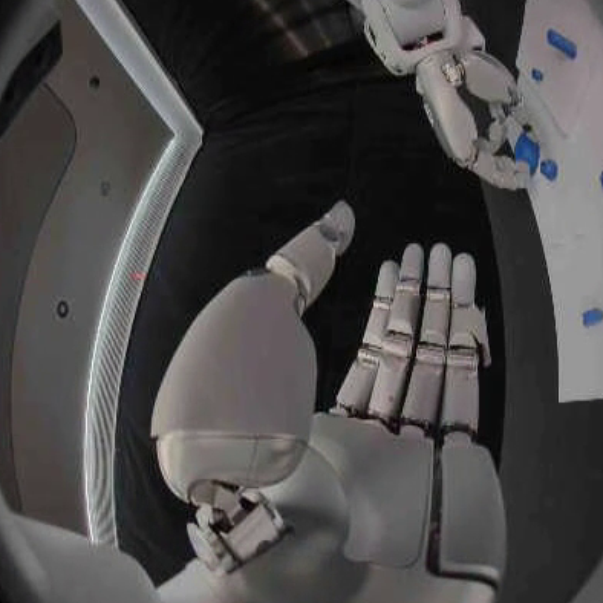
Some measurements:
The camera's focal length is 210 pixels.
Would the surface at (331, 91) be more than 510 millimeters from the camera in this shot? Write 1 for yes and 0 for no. 1
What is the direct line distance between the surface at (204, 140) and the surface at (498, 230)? Looks like 1894 millimeters.
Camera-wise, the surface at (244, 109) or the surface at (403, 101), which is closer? The surface at (403, 101) is nearer.
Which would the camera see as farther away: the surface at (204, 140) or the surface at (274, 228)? Probably the surface at (204, 140).
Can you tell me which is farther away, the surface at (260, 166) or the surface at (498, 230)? The surface at (260, 166) sits farther back.
